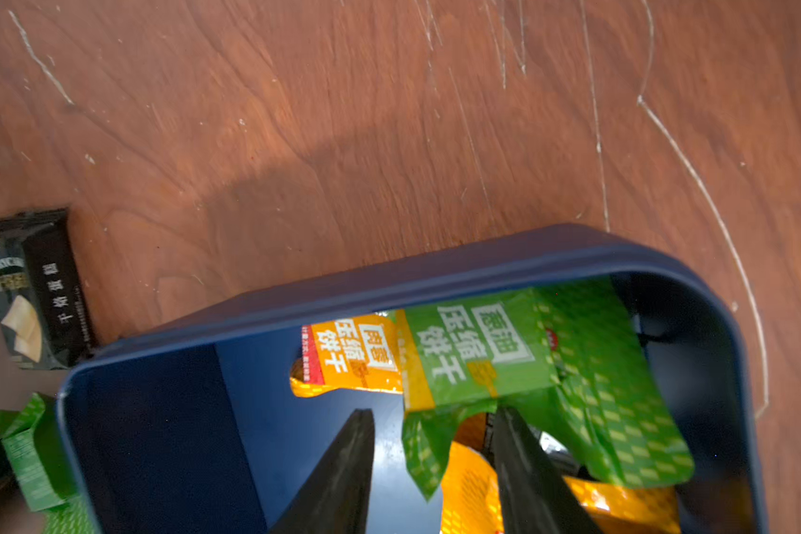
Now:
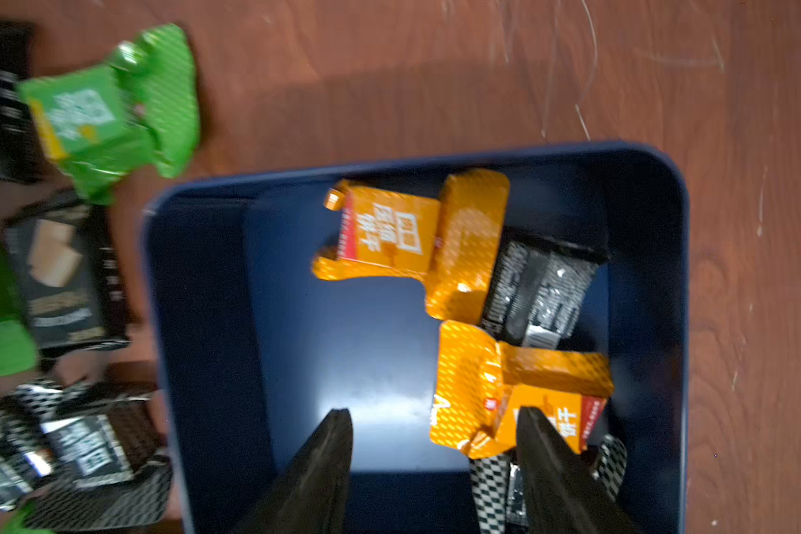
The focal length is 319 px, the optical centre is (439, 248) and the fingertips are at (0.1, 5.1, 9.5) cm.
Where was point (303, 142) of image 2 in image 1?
[296, 233]
